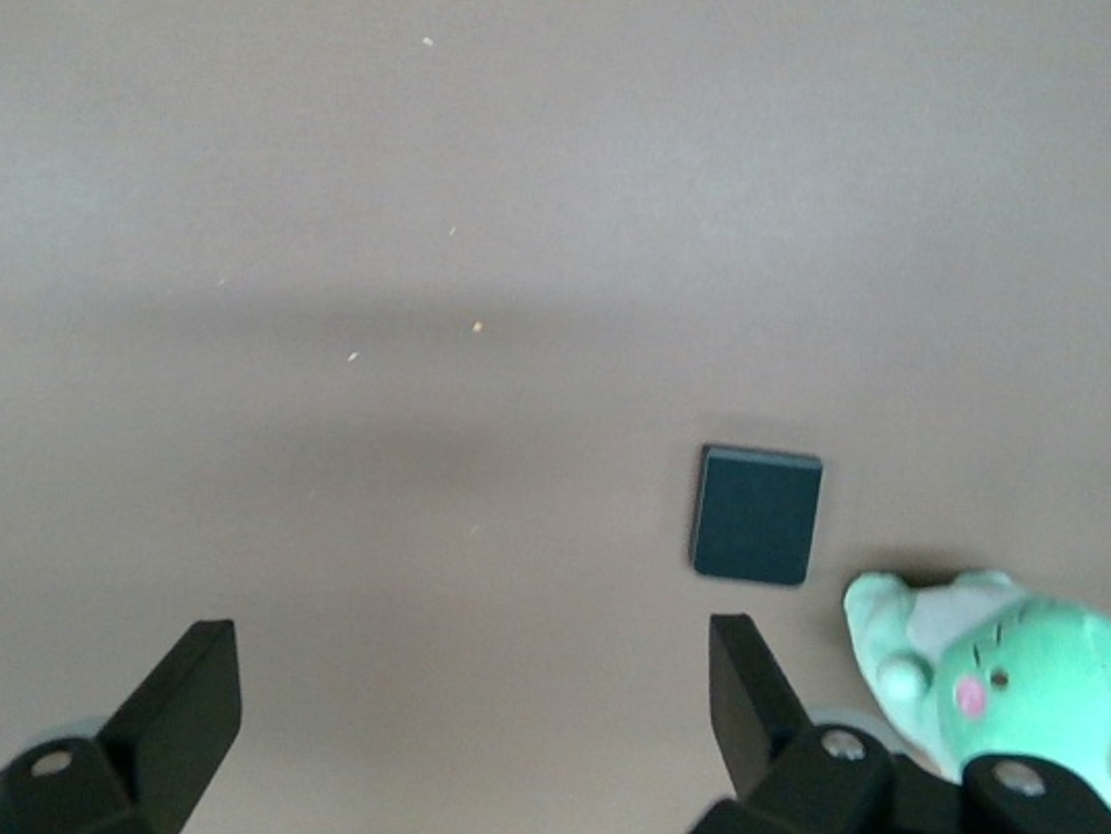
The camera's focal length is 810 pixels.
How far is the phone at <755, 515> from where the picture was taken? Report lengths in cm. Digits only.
50
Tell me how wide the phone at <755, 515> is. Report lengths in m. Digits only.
0.08
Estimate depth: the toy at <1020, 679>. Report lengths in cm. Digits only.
35
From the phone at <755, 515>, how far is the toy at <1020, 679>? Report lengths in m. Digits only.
0.17
